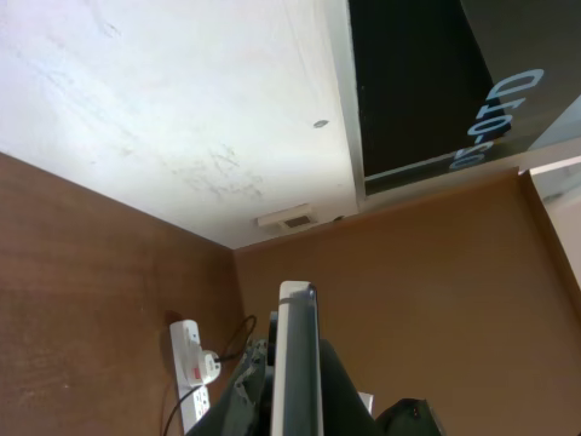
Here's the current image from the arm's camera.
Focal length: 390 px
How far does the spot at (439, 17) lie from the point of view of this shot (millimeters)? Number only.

470

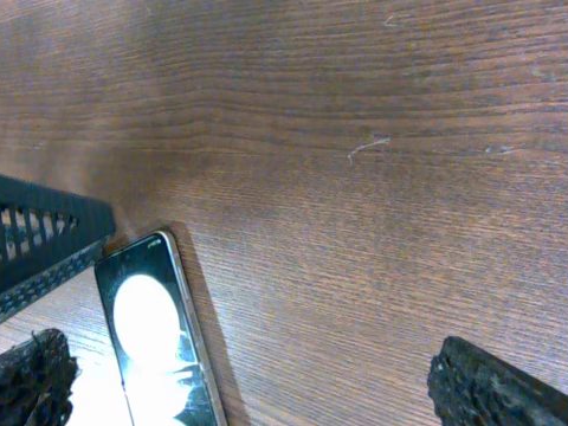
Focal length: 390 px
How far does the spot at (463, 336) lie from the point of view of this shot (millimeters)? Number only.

156

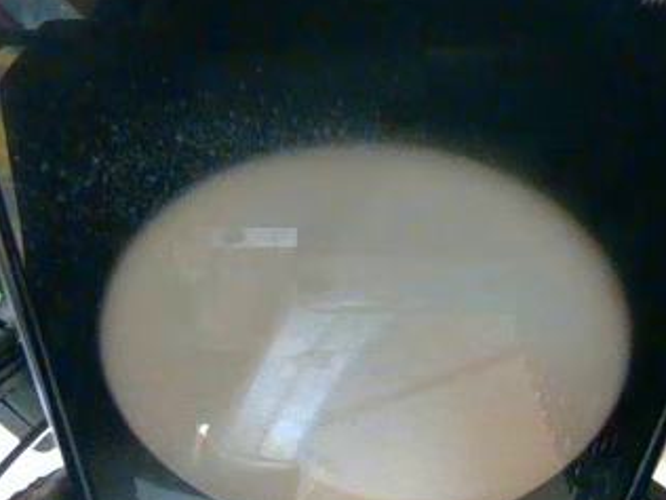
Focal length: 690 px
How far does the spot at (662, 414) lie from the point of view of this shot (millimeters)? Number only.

74

